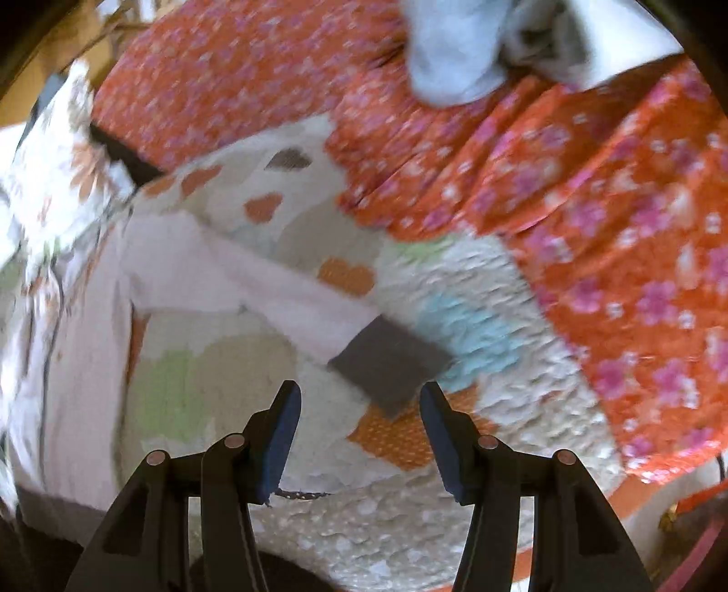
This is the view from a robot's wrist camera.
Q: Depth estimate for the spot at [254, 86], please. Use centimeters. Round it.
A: 37cm.
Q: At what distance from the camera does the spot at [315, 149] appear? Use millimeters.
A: 313mm.
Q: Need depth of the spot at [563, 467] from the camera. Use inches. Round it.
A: 2in.
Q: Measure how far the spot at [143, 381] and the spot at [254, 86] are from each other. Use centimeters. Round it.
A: 52cm.
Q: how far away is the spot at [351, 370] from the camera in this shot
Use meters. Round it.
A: 0.15m.
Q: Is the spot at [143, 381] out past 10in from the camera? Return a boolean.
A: False
